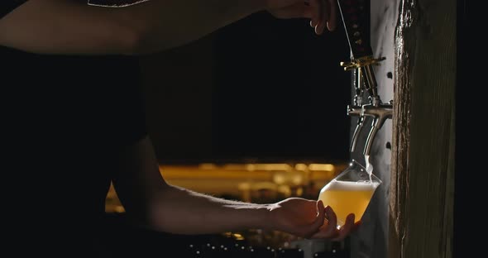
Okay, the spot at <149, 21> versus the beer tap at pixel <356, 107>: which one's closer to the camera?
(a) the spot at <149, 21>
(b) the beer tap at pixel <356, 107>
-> a
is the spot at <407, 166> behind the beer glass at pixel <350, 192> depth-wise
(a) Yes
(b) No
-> b
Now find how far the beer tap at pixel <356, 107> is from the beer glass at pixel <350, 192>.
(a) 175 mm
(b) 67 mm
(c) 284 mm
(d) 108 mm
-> c
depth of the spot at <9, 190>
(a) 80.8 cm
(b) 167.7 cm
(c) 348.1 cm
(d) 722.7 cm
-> b
